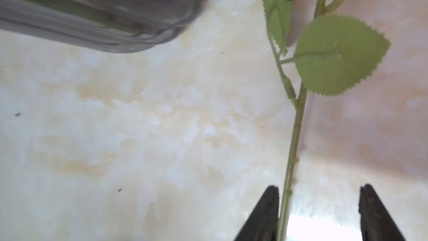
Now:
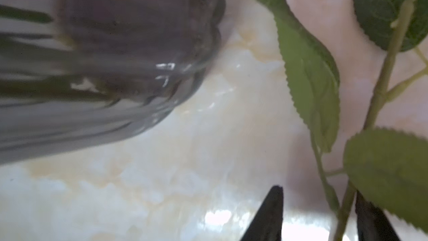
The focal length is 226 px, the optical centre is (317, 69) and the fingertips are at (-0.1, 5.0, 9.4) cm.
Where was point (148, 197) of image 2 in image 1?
[161, 109]
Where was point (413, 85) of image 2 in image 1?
[349, 1]
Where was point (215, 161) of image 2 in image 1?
[208, 78]
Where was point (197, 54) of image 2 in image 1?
out of view
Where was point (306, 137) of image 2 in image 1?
[275, 54]
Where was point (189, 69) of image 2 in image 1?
out of view
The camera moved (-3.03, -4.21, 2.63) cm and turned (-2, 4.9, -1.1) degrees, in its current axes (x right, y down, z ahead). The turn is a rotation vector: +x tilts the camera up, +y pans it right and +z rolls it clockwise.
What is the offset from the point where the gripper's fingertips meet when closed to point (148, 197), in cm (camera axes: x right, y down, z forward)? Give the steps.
In image 1: (161, 109)
Lens distortion: small
Without the rotation = (161, 109) rotated by (2, -4.9, 1.1) degrees = (131, 100)
Shift in y = 100 − 197 = -97 px
Pixels from centre = 100 − 69 = 31 px
Depth = (focal length × move down − pixels from centre × move ahead) / shift = (226 × (-4.21) − 31 × 2.63) / (-97) = (-951.46 − 81.53) / (-97) = -1032.99 / (-97) = 10.6 cm
Right of the camera ≈ -8.0 cm
Down from the camera ≈ 5.6 cm
Offset = (right, down, depth) − fingertips = (-8.0, 5.6, 10.6) − (-0.1, 5.0, 9.4) = (-7.9, 0.6, 1.2) cm
Would closing now pinch that exact spot? no
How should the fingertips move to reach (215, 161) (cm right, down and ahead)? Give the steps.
In image 1: (208, 78)
Lens distortion: small
Without the rotation = (208, 78) rotated by (2, -4.9, 1.1) degrees = (183, 68)
Shift in y = 68 − 161 = -93 px
Pixels from centre = 68 − 69 = -1 px
Depth = (focal length × move down − pixels from centre × move ahead) / shift = (226 × (-4.21) − (-1) × 2.63) / (-93) = (-951.46 − (-2.63)) / (-93) = -948.83 / (-93) = 10.2 cm
Right of the camera ≈ -4.6 cm
Down from the camera ≈ 3.9 cm
Offset = (right, down, depth) − fingertips = (-4.6, 3.9, 10.2) − (-0.1, 5.0, 9.4) = (-4.5, -1.1, 0.8) cm
Would closing now pinch that exact spot? maybe
